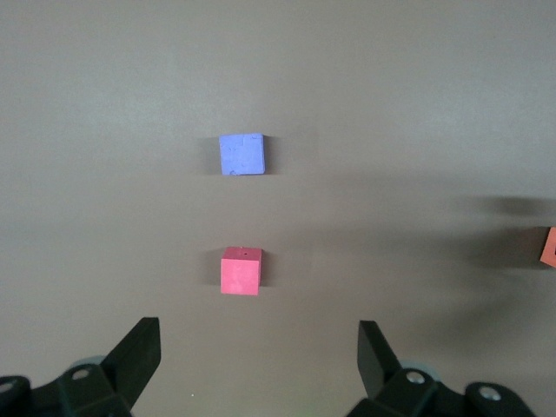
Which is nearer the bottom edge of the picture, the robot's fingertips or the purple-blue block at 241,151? The robot's fingertips are closer to the bottom edge than the purple-blue block at 241,151.
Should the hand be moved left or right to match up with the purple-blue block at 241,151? Left, judging by the image.
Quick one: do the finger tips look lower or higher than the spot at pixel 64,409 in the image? The finger tips are higher in the image.
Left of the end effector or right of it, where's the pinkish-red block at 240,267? The answer is left.
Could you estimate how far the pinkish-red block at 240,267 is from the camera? It's about 20.8 inches away.
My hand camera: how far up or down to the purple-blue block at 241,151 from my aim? About 4.8 inches up.
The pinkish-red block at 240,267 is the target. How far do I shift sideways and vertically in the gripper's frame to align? The gripper should go 2.1 inches left and 2.2 inches down.
